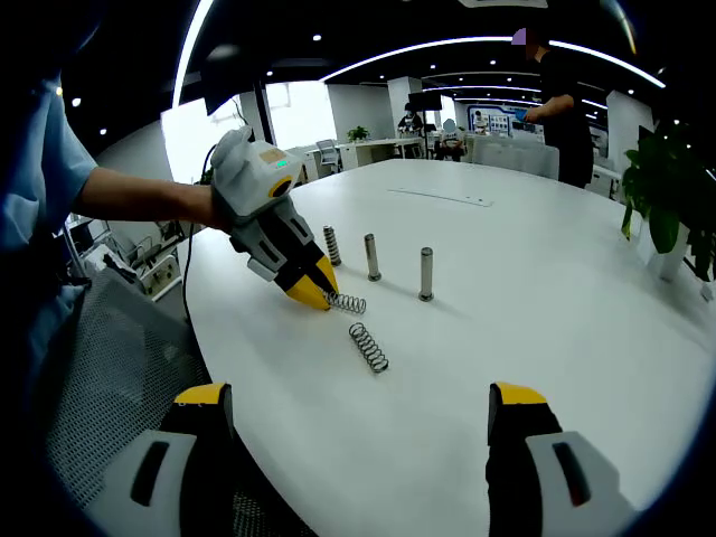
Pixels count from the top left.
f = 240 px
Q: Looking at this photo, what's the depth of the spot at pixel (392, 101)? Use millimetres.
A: Around 4673 millimetres.
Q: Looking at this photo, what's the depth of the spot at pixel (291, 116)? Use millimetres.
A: Around 3944 millimetres.
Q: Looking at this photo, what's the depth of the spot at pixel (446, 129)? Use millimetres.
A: Around 3466 millimetres.
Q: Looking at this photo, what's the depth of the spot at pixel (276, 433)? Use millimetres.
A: Around 145 millimetres.
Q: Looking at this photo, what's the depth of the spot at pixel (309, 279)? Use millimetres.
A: Around 243 millimetres.
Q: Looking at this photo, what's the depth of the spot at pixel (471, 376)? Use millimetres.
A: Around 164 millimetres.
